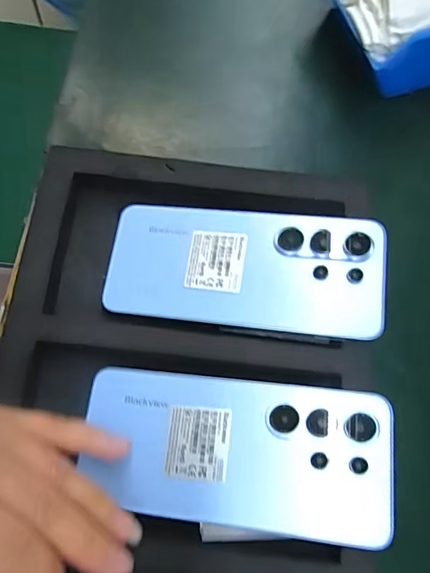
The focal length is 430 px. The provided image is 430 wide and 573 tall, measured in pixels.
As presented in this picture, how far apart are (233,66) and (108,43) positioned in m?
0.10

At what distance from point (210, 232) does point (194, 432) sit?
4.97 inches

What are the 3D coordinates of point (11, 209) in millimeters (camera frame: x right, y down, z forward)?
(-272, -96, 582)

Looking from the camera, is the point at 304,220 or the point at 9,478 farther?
the point at 304,220

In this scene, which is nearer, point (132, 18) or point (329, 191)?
point (329, 191)

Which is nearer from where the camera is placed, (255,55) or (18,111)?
(255,55)

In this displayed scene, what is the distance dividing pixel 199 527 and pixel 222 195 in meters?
0.20

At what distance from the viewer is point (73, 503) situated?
180mm

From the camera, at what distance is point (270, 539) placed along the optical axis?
23.3cm

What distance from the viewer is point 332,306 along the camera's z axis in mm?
261

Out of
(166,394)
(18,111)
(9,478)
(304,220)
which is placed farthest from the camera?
(18,111)

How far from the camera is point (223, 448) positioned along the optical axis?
0.757 ft

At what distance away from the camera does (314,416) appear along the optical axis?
0.761ft

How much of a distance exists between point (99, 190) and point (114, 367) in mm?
122

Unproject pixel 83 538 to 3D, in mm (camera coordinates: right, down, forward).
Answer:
(-56, 108, 172)

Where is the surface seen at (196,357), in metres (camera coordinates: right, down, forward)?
(-0.011, 0.044, 0.250)

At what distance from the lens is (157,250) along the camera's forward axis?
28.5 cm

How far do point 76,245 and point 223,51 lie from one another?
22.0 cm

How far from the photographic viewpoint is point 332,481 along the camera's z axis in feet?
0.72

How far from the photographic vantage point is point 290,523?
21.3 centimetres

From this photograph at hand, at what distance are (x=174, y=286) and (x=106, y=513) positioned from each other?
136mm

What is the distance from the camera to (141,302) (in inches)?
10.59

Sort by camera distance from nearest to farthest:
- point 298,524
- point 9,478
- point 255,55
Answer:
1. point 9,478
2. point 298,524
3. point 255,55
